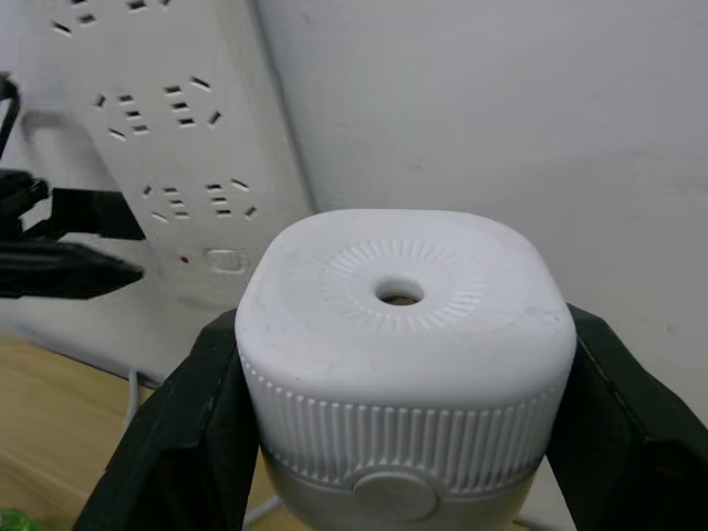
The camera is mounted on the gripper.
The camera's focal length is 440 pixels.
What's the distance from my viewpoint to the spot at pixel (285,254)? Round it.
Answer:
approximately 8 centimeters
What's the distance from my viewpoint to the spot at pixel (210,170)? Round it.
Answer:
approximately 18 centimeters
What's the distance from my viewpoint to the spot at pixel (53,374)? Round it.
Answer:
approximately 45 centimeters
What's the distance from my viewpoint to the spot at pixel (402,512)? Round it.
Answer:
approximately 7 centimeters
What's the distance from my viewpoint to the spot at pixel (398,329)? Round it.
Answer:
approximately 7 centimeters
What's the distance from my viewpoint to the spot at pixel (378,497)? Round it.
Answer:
approximately 7 centimeters
